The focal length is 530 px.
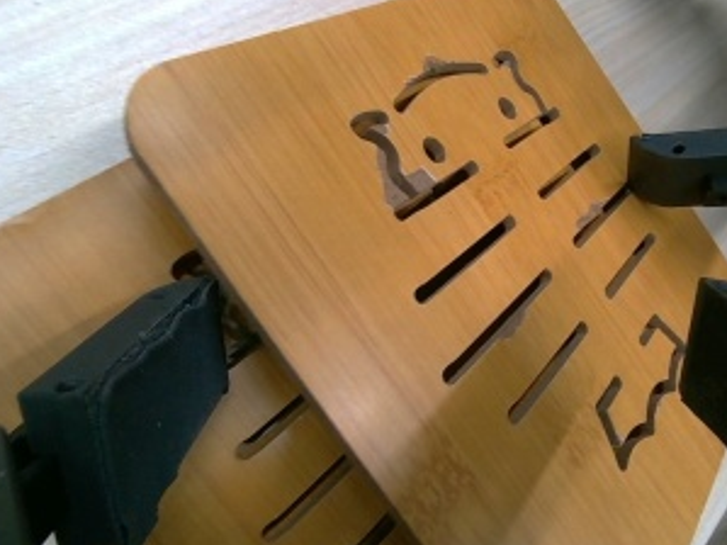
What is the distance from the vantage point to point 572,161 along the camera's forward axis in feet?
0.44

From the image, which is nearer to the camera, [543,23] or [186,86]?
[186,86]

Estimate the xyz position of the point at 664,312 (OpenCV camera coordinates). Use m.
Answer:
(0.078, 0.010, 0.130)

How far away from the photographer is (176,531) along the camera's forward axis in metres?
0.09

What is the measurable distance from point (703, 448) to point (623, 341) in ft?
0.10

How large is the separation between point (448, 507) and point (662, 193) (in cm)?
9.7

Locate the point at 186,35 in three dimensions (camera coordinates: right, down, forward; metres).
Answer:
(-0.041, -0.055, 0.125)

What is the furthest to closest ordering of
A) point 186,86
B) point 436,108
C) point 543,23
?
point 543,23 > point 436,108 > point 186,86

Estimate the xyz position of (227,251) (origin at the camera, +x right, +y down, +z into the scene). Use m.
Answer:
(-0.020, -0.003, 0.082)

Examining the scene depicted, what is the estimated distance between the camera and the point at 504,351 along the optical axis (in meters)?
0.11

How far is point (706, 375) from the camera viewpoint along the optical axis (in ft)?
0.27

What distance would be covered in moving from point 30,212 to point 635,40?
19.4 centimetres

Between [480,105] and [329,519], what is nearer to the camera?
[329,519]

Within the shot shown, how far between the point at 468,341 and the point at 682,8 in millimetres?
184

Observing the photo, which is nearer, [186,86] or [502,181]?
[186,86]

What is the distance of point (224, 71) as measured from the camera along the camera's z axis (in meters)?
0.10

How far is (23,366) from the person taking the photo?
0.09 m

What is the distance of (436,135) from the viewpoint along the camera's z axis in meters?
0.12

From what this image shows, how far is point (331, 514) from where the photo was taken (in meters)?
0.10

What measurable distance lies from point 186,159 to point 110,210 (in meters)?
0.02

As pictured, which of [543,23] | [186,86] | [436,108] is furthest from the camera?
[543,23]

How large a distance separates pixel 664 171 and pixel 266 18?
4.20 inches

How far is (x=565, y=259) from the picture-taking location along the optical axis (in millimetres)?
121
